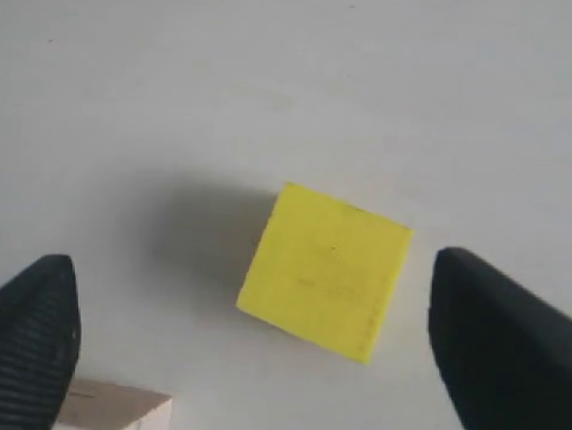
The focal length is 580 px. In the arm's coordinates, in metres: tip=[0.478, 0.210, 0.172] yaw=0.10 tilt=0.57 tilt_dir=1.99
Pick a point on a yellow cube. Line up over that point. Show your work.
Yellow cube: at (322, 278)
Going straight down, the gripper lands at: (306, 266)
Gap right in the picture: about 0.007 m
Gap up in the picture: about -0.005 m
Picture right, in the arm's axes = (cos(yaw), sin(yaw)) = (cos(0.10), sin(0.10)) = (0.995, 0.100)
Picture up, in the arm's axes = (-sin(yaw), cos(yaw)) = (-0.100, 0.995)
Move = gap right * picture right + gap up * picture up = 0.007 * (0.995, 0.100) + (-0.005) * (-0.100, 0.995) = (0.007, -0.004) m
Goal = tip + move = (0.478, 0.210) + (0.007, -0.004) = (0.485, 0.206) m
Distance to move = sqrt(0.007^2 + (-0.004)^2) = 0.008 m
Lined up to begin with (within 0.02 m)? 0.008 < 0.02, so yes
